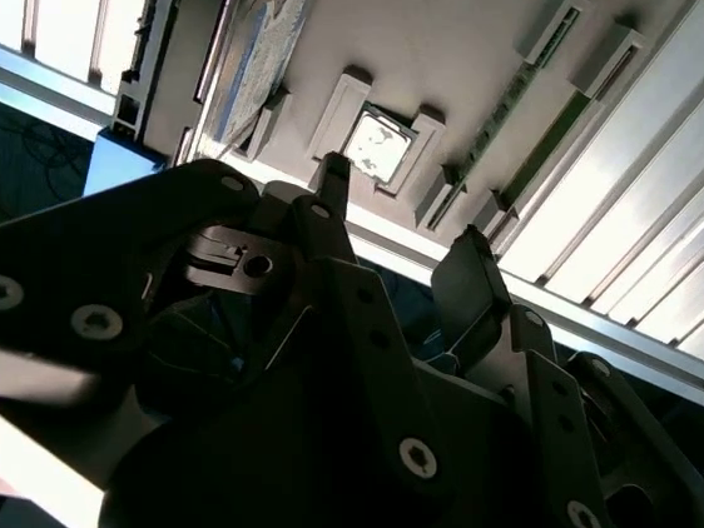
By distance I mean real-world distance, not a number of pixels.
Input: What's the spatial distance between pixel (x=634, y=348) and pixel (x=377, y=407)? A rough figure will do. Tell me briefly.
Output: Somewhere around 0.38 m.
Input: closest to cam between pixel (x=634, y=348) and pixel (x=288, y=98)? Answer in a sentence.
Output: The nearer one is pixel (x=288, y=98).
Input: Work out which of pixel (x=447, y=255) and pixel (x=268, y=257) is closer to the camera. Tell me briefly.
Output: Looks like pixel (x=268, y=257).
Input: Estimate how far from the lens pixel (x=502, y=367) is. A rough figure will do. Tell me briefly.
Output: Estimated at 0.11 m.
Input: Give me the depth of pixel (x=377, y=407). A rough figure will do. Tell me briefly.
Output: Maybe 0.07 m.
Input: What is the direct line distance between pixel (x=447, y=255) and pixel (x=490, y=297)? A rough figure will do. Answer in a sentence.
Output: It comes to 0.03 m.
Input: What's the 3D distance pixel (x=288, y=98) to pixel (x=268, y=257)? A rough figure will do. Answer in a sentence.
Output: My estimate is 0.20 m.
